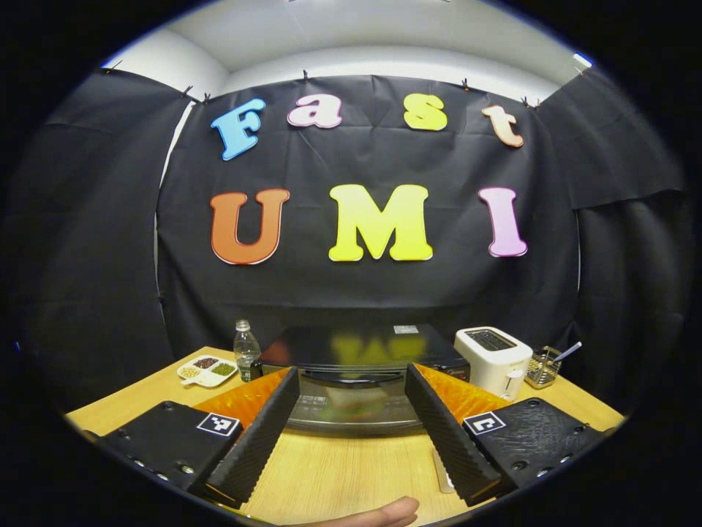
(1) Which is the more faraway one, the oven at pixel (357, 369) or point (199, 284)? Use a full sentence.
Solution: Between the oven at pixel (357, 369) and point (199, 284), the object deeper in the scene is point (199, 284).
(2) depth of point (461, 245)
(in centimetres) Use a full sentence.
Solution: Measured from the camera, point (461, 245) is 70.6 cm away.
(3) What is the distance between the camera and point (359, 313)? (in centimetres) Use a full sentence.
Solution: Point (359, 313) is at a depth of 71.1 cm.
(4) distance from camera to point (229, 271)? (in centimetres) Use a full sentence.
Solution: In camera coordinates, point (229, 271) has a depth of 72.7 cm.
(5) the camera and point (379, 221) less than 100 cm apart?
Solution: yes
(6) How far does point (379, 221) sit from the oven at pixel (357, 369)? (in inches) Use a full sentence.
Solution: The segment joining the oven at pixel (357, 369) and point (379, 221) has a length of 22.5 in.
